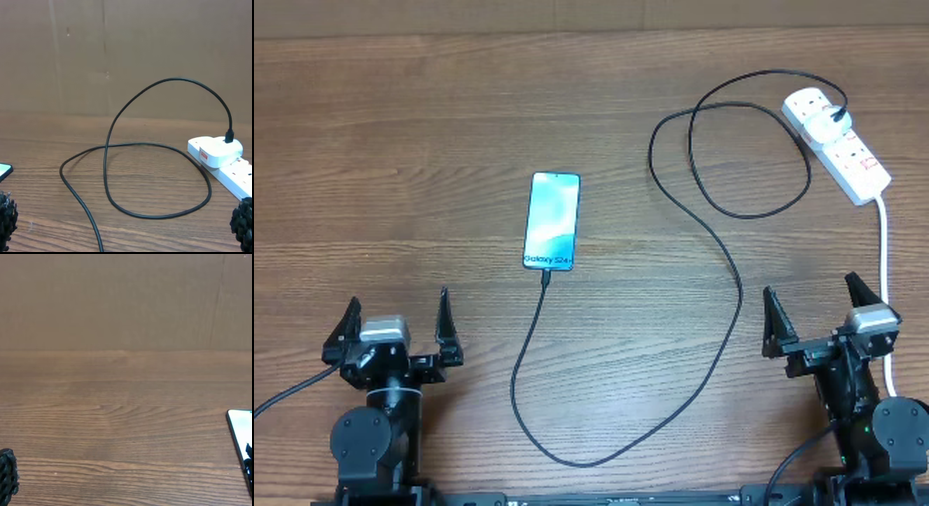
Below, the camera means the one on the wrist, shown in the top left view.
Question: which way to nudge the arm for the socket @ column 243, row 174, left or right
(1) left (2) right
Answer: 2

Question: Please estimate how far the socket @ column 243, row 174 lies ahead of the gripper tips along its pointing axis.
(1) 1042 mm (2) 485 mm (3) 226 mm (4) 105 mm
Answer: 3

